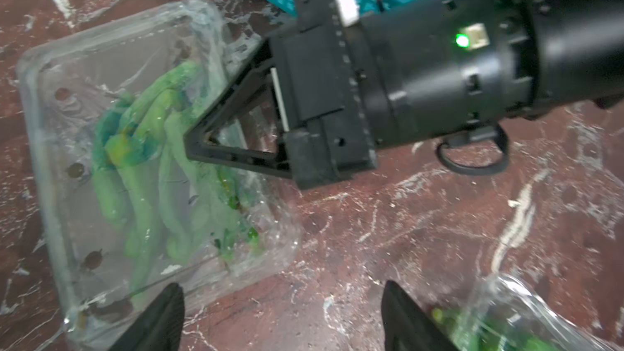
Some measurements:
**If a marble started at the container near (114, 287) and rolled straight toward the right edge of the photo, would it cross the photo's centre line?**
Yes

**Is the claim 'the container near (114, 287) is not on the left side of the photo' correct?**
No

